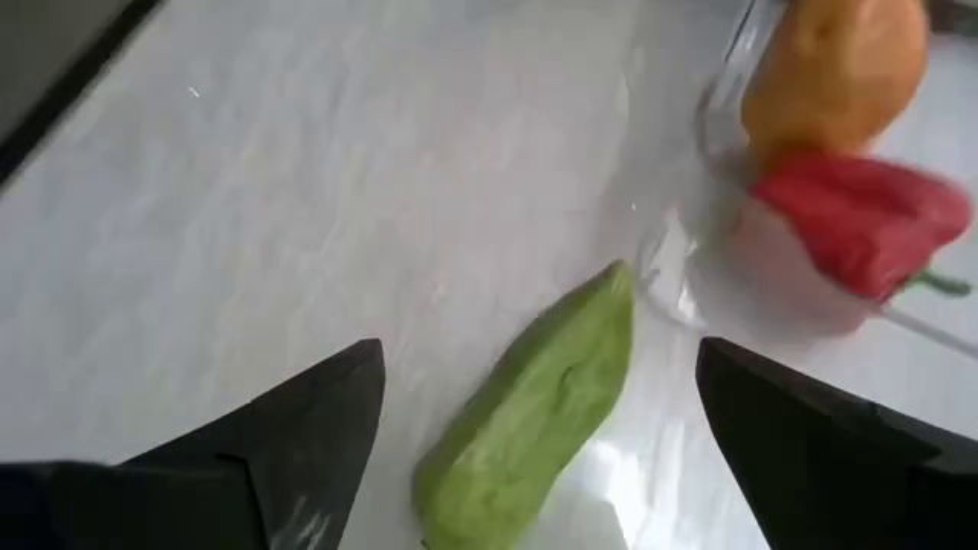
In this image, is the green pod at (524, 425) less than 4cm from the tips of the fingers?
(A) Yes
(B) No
(B) No
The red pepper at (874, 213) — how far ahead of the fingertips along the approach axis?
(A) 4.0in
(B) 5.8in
(A) 4.0in
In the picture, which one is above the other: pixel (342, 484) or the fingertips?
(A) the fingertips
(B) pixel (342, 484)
(A) the fingertips
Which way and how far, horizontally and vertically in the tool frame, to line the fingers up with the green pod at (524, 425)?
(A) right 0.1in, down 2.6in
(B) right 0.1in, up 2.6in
(A) right 0.1in, down 2.6in
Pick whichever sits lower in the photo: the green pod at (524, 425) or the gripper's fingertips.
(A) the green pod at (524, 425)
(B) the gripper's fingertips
(A) the green pod at (524, 425)
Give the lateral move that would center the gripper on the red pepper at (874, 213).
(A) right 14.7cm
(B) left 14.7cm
(A) right 14.7cm
